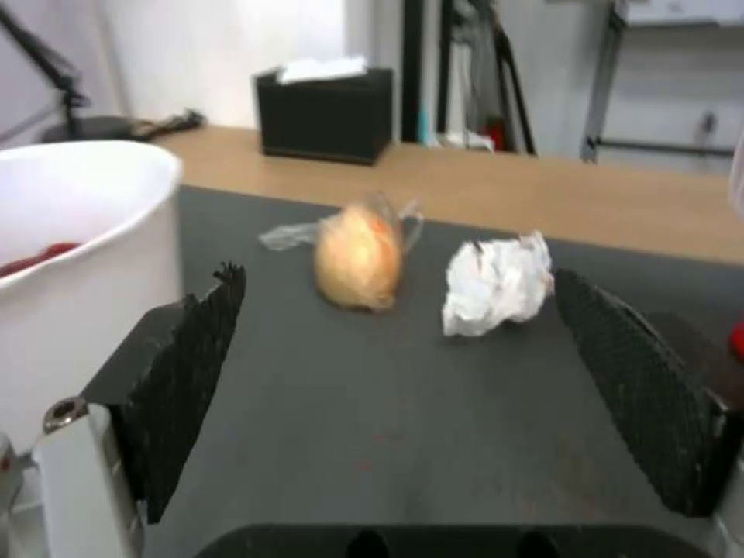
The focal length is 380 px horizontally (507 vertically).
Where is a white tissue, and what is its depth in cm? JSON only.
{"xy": [301, 70], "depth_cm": 60.7}
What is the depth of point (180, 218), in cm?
46.2
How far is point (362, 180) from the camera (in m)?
0.559
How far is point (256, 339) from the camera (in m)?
0.285
